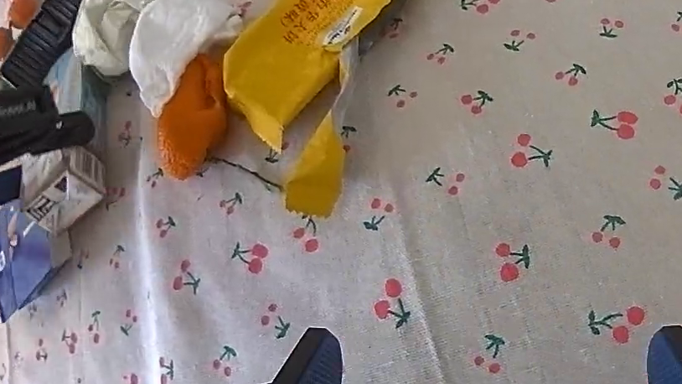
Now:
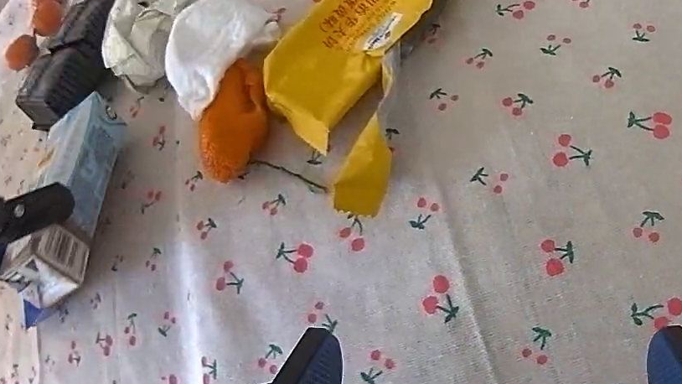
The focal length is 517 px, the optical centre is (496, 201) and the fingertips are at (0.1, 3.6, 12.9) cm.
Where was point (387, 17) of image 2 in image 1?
[348, 11]
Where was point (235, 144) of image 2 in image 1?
[192, 141]
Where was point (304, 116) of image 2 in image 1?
[260, 112]
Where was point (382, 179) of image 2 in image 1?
[336, 178]
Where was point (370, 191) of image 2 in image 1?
[324, 190]
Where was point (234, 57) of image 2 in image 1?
[195, 52]
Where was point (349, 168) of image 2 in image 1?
[302, 167]
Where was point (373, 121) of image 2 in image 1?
[327, 118]
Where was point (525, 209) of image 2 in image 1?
[481, 210]
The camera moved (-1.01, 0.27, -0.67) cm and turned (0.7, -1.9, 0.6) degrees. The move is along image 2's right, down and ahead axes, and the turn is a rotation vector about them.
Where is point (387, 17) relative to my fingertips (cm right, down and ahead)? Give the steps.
In image 1: (348, 11)
Lens distortion: too large to triangulate
Depth by eye ~ 22.7 cm
Right of the camera ~ -5.1 cm
Down from the camera ~ -8.6 cm
Offset = (right, down, depth) - fingertips = (-5.1, -8.6, 22.7) - (0.1, 3.6, 12.9) = (-5.2, -12.2, 9.8) cm
If I closed now, would that point be between the fingertips? no
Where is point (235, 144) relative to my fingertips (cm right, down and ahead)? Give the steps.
In image 1: (192, 141)
Lens distortion: too large to triangulate
Depth by eye ~ 20.5 cm
Right of the camera ~ -11.4 cm
Down from the camera ~ -2.5 cm
Offset = (right, down, depth) - fingertips = (-11.4, -2.5, 20.5) - (0.1, 3.6, 12.9) = (-11.5, -6.1, 7.6) cm
If I closed now, would that point be between the fingertips? no
